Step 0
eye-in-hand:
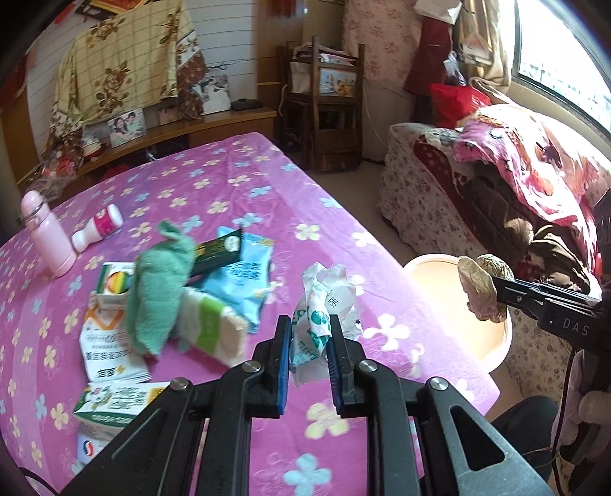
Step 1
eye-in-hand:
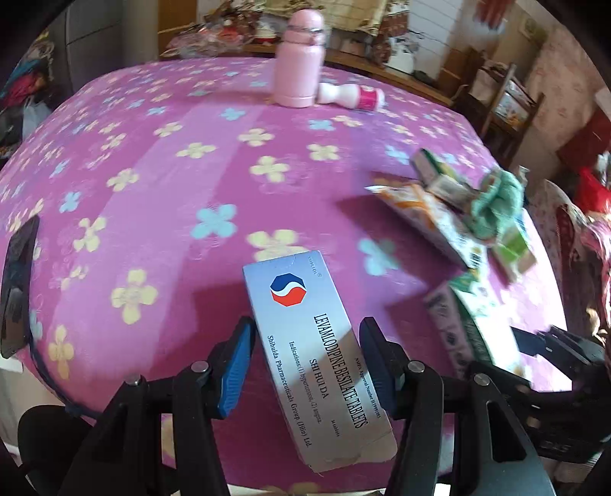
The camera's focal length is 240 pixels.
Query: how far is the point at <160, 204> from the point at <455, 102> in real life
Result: Approximately 1918 millimetres
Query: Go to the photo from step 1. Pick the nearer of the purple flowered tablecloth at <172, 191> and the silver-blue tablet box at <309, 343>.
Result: The silver-blue tablet box
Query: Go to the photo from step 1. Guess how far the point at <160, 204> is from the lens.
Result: Approximately 176 millimetres
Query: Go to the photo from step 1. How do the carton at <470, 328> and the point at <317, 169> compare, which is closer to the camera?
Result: The carton at <470, 328>
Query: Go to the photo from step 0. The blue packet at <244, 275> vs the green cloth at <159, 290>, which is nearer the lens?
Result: The green cloth
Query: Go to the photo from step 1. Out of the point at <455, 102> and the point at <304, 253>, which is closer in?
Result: The point at <304, 253>
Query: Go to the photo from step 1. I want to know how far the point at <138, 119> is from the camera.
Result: Approximately 252 millimetres
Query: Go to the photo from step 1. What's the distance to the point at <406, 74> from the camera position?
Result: Approximately 1080 millimetres
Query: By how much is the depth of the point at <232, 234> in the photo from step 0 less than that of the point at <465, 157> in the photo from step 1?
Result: 120 millimetres
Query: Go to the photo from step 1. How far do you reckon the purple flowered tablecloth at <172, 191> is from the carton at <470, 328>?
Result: Approximately 268 millimetres
